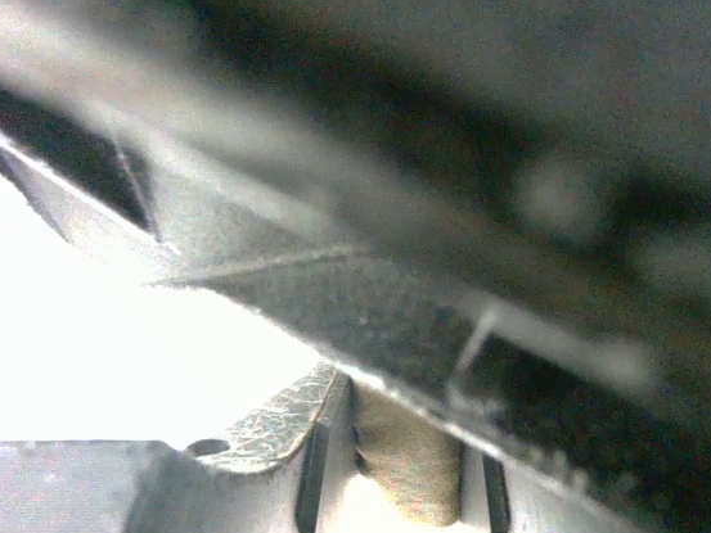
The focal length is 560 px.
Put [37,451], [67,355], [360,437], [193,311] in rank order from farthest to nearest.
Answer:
[67,355]
[193,311]
[360,437]
[37,451]

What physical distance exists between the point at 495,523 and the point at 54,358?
177 millimetres

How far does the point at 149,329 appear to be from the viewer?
180 millimetres

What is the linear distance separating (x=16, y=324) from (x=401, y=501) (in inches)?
5.82

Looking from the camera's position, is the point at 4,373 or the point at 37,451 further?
the point at 4,373

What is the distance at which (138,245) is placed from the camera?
6.5cm

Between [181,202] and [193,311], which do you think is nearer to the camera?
[181,202]

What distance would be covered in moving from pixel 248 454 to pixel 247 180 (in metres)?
0.039

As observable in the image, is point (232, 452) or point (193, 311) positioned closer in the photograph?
point (232, 452)

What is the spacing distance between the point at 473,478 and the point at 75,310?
0.478 feet

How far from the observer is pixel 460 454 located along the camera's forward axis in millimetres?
112

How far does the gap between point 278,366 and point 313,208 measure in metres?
0.135

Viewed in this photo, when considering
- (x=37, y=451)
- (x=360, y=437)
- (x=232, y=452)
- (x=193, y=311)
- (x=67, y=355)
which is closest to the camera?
(x=37, y=451)

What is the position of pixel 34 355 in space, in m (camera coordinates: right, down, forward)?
(-0.108, 0.030, 0.200)

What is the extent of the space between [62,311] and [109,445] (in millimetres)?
172

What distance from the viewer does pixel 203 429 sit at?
19.0 centimetres

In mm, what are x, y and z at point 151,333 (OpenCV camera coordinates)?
(-62, 21, 180)

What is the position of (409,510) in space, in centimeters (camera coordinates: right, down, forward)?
(1.2, 5.4, 12.1)

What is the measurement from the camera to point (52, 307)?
0.189m

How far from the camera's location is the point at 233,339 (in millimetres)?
171

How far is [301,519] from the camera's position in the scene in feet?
0.220

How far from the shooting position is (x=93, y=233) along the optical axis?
0.237 ft

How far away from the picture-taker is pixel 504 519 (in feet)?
0.199
